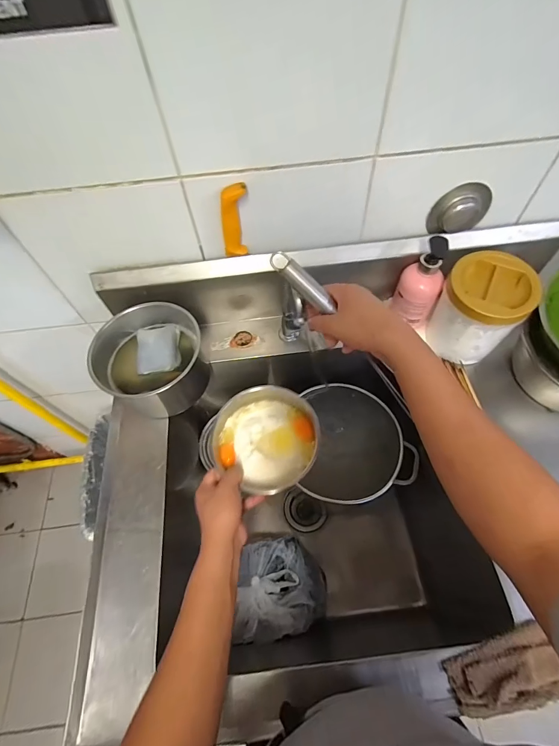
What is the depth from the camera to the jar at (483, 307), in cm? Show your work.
Edge pixels: (432, 350), (523, 260)
True size parallel to the image plane ≈ 23.8 cm
Size in pixels = √((523 - 432)² + (350 - 260)²) = 128 px
Focal length ≈ 340 px
Distance = focal length · true size / size in pixels = 340 · 23.8 / 128 = 63.2 cm
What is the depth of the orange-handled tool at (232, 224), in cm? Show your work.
Edge pixels: (233, 183), (234, 257)
True size parallel to the image plane ≈ 12.6 cm
Size in pixels = √((234 - 233)² + (257 - 183)²) = 74 px
Distance = focal length · true size / size in pixels = 340 · 12.6 / 74 = 57.9 cm
